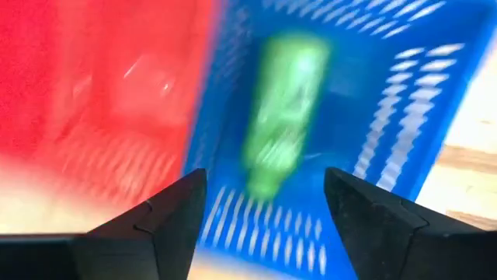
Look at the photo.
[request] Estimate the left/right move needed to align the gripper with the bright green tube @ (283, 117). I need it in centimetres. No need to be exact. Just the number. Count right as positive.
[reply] +1
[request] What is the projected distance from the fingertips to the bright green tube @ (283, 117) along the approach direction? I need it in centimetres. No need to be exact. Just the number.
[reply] 4
